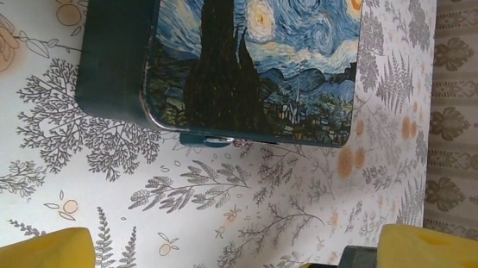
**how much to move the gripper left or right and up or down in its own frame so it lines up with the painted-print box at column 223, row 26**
6 millimetres to the left and 43 millimetres up

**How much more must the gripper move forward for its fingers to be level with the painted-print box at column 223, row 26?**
85 millimetres

